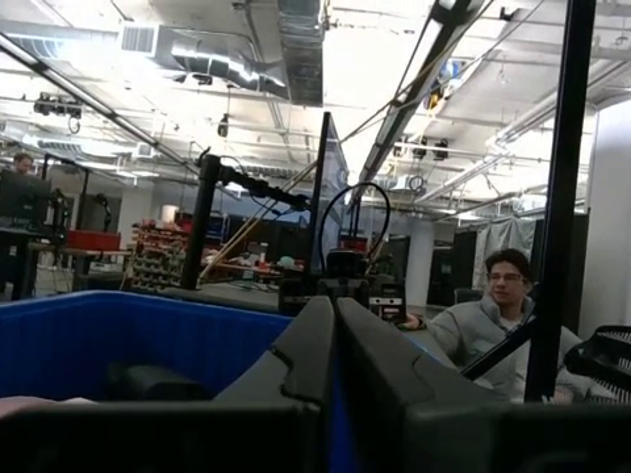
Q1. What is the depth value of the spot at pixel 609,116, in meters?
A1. 3.29 m

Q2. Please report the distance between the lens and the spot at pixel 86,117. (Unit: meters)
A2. 4.78 m

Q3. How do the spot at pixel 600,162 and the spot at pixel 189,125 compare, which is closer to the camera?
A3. the spot at pixel 600,162

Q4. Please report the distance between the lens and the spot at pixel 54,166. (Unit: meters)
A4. 4.81 m

